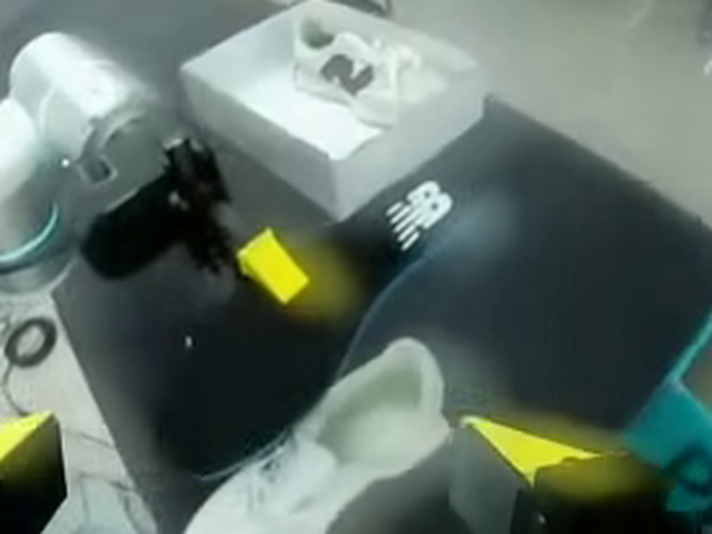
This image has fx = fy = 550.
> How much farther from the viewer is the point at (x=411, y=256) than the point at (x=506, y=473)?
About 237 mm.
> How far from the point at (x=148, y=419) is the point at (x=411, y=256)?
About 371 mm.
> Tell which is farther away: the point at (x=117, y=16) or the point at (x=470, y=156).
The point at (x=117, y=16).
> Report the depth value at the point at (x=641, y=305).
About 562 mm.
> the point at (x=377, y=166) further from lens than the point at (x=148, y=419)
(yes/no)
Yes.
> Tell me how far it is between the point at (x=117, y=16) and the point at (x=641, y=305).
About 1369 mm.
